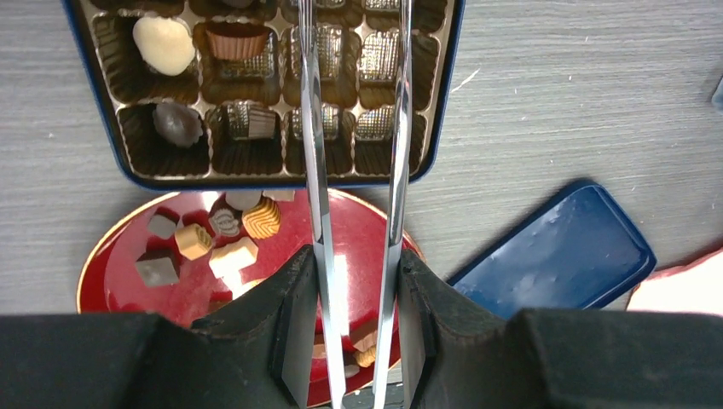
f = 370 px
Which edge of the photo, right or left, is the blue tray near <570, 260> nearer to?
right
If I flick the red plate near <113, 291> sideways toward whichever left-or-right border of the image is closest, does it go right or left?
left
